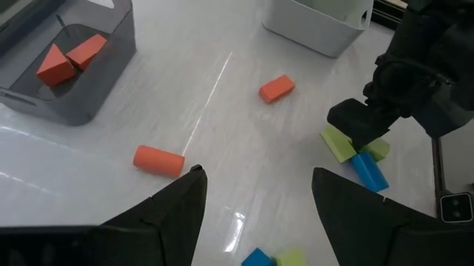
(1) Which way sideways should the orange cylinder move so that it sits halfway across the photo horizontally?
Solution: right
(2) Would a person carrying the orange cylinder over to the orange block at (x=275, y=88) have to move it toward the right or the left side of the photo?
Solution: right
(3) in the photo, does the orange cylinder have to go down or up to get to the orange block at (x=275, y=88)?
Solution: up
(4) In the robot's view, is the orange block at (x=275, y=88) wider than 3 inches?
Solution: no
